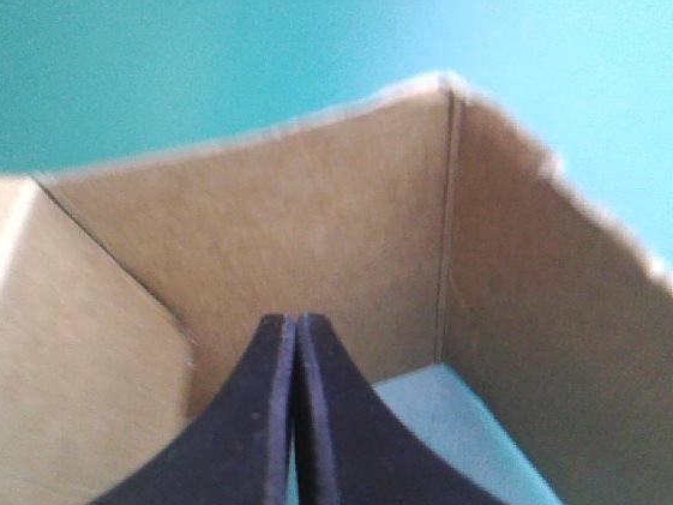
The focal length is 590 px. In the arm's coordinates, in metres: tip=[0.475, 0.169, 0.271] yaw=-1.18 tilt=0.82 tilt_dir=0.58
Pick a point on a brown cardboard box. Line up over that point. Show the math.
Brown cardboard box: at (402, 214)
Going straight down, the gripper lands at: (360, 427)
Gap right in the picture ≈ 0.025 m
Gap up in the picture ≈ 0.052 m
Picture right, in the arm's axes = (cos(yaw), sin(yaw)) = (cos(-1.18), sin(-1.18)) = (0.381, -0.925)
Picture up, in the arm's axes = (-sin(yaw), cos(yaw)) = (0.925, 0.381)
Move = gap right × picture right + gap up × picture up = 0.025 × (0.381, -0.925) + 0.052 × (0.925, 0.381) = (0.058, -0.003) m
New position = tip + move = (0.475, 0.169) + (0.058, -0.003) = (0.533, 0.166) m
Distance to move = √(0.058² + (-0.003)²) = 0.058 m
Lined up before moving (within 0.02 m)? 0.058 ≥ 0.02, so no
